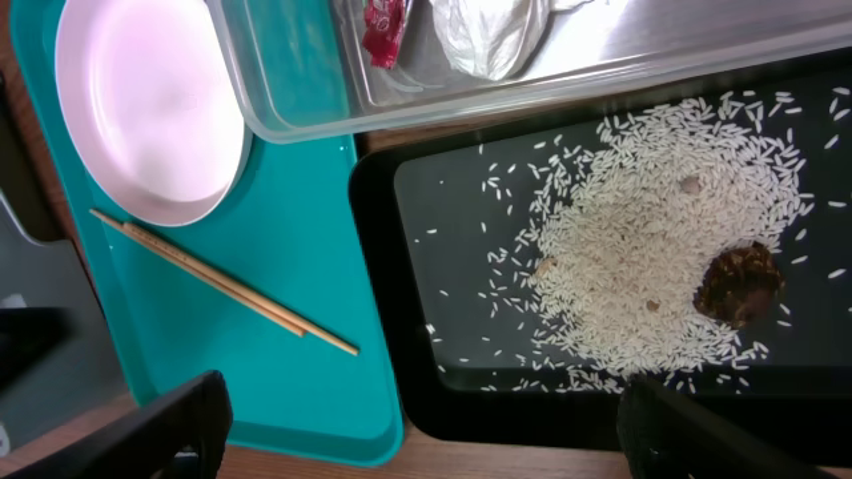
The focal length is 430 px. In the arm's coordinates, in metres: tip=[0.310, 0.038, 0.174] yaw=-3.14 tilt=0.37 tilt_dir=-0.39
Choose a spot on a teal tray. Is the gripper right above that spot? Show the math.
Teal tray: pixel (314, 401)
Where the gripper would land: (525, 215)
Error right in the image ≈ -0.161 m
Error up in the image ≈ -0.175 m
Image right, in the arm's axes = (cos(yaw), sin(yaw)) = (cos(-3.14), sin(-3.14)) = (-1.000, -0.002)
Image up, in the arm's axes = (-sin(yaw), cos(yaw)) = (0.002, -1.000)
Move = error right * image right + error up * image up = -0.161 * (-1.000, -0.002) + (-0.175) * (0.002, -1.000) = (0.161, 0.175) m
Goal = tip + move = (0.310, 0.038) + (0.161, 0.175) = (0.471, 0.213) m
Length of the move = sqrt(0.161^2 + 0.175^2) = 0.238 m
Lined up (within 0.02 m)? 0.238 >= 0.02, so no
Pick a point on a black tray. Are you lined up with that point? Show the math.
Black tray: pixel (416, 193)
Where the gripper would land: (525, 215)
Error right in the image ≈ -0.070 m
Error up in the image ≈ 0.008 m
Image right, in the arm's axes = (cos(yaw), sin(yaw)) = (cos(-3.14), sin(-3.14)) = (-1.000, -0.002)
Image up, in the arm's axes = (-sin(yaw), cos(yaw)) = (0.002, -1.000)
Move = error right * image right + error up * image up = -0.070 * (-1.000, -0.002) + 0.008 * (0.002, -1.000) = (0.070, -0.008) m
Goal = tip + move = (0.310, 0.038) + (0.070, -0.008) = (0.380, 0.030) m
Length of the move = sqrt(0.070^2 + (-0.008)^2) = 0.070 m
Lined up (within 0.02 m)? 0.070 >= 0.02, so no
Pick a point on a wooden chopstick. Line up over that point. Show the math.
Wooden chopstick: pixel (184, 261)
Where the gripper would land: (525, 215)
Error right in the image ≈ -0.278 m
Error up in the image ≈ -0.064 m
Image right, in the arm's axes = (cos(yaw), sin(yaw)) = (cos(-3.14), sin(-3.14)) = (-1.000, -0.002)
Image up, in the arm's axes = (-sin(yaw), cos(yaw)) = (0.002, -1.000)
Move = error right * image right + error up * image up = -0.278 * (-1.000, -0.002) + (-0.064) * (0.002, -1.000) = (0.278, 0.065) m
Goal = tip + move = (0.310, 0.038) + (0.278, 0.065) = (0.588, 0.103) m
Length of the move = sqrt(0.278^2 + 0.065^2) = 0.285 m
Lined up before the move (within 0.02 m)? 0.285 >= 0.02, so no
